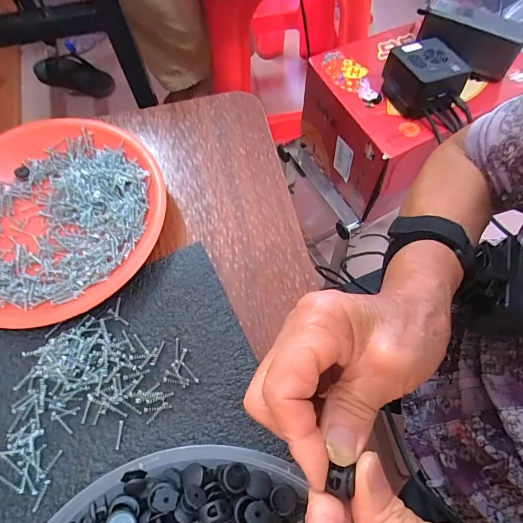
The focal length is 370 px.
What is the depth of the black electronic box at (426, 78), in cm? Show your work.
Edge pixels: (382, 75), (470, 75)
Actual size ~ 11.2 cm
Size in pixels = 470 - 382 = 88 px
Distance = focal length * actual size / size in pixels = 370 * 11.2 / 88 = 47.1 cm
